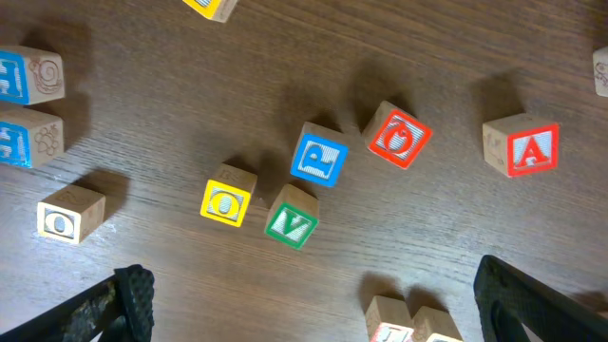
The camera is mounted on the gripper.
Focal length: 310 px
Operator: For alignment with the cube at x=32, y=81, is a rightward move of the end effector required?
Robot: No
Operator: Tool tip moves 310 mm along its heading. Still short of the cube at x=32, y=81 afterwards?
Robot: No
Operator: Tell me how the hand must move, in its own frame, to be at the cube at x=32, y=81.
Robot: 169 mm to the left, 39 mm up and 125 mm forward
